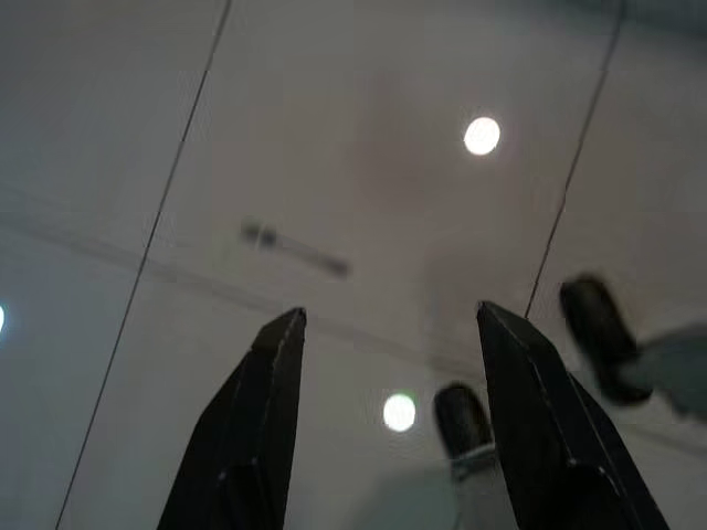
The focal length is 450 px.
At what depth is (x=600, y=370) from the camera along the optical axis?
2.074ft

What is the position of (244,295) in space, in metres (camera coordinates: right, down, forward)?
(-0.189, 0.045, 0.724)

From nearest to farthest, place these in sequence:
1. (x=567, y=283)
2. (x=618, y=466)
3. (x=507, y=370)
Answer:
1. (x=618, y=466)
2. (x=507, y=370)
3. (x=567, y=283)

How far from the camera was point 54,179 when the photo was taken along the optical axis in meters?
0.839

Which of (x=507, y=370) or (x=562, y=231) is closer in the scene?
(x=507, y=370)

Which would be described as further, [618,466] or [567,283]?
[567,283]

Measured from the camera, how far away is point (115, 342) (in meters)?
0.769

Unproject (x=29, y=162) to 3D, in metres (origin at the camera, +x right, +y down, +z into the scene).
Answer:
(-0.632, -0.197, 0.853)

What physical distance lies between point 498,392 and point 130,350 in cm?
79.2

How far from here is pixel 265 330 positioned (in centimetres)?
10.0

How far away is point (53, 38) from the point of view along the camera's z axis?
0.857 m

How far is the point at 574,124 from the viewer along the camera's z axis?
2.247ft

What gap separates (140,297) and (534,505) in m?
0.791

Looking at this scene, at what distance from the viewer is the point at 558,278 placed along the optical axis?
0.674m

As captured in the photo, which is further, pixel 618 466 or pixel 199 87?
pixel 199 87

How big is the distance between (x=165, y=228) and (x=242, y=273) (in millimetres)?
164

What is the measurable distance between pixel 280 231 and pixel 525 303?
0.389 metres

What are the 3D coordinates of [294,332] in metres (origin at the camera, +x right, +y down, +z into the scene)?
(-0.016, 0.015, 0.104)

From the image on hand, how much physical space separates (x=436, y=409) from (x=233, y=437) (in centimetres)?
63.3

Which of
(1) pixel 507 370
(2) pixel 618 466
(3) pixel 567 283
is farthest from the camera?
(3) pixel 567 283

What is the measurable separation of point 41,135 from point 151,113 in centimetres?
23.8

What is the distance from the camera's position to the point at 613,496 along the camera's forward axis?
0.215 ft

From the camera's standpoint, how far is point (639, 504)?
0.064m
